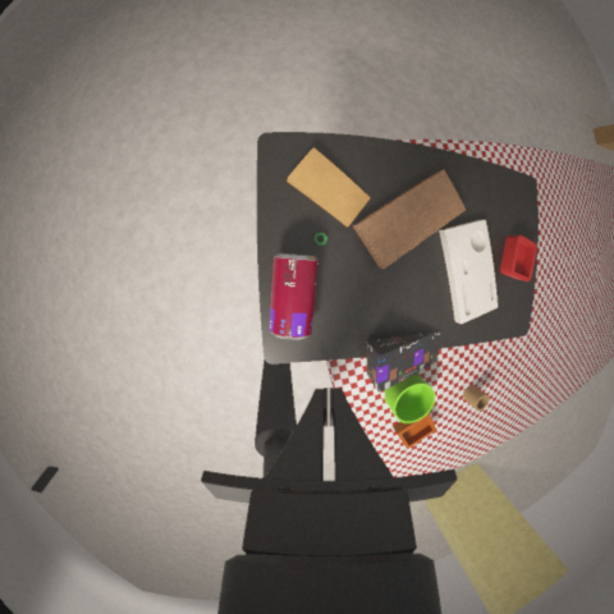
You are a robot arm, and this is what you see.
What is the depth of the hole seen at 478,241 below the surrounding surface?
15 millimeters.
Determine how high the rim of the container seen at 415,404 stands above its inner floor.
51 millimeters.
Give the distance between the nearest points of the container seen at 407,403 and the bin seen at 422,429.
24 millimeters.
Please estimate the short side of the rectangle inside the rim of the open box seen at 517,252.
57 millimeters.
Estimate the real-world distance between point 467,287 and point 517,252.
146 millimeters.
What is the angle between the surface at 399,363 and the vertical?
66 deg.
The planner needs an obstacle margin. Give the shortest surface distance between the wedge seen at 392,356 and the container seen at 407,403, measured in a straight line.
10 millimeters.
